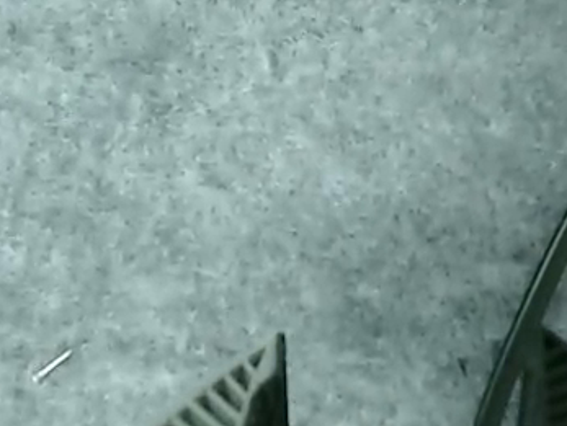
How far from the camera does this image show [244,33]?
16.2 centimetres

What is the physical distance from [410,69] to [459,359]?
64 millimetres

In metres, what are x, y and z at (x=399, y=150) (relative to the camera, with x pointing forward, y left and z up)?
(0.159, -0.025, 0.014)

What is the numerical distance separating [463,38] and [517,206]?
39 millimetres

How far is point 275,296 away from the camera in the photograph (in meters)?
0.159

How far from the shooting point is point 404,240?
15.8 centimetres

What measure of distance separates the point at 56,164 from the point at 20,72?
2.1 cm

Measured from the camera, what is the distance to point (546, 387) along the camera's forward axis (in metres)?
0.101

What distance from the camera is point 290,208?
16.0cm

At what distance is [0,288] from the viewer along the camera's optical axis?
16.3 cm

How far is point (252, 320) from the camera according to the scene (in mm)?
159

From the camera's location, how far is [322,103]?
6.32 inches

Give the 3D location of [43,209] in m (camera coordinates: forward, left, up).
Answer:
(0.163, 0.051, 0.001)

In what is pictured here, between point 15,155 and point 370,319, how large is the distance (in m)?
0.083

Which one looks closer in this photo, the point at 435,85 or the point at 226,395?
the point at 226,395

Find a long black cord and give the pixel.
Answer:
[558,278]
